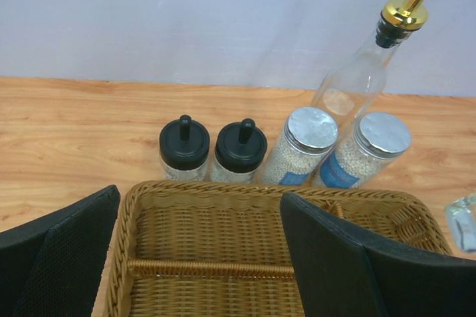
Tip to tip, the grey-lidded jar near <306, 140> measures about 4.1 inches.
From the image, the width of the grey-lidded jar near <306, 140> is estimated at 2.1 inches.
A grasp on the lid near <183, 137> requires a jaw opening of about 2.3 inches.
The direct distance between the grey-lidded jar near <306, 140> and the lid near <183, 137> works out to 5.4 inches.
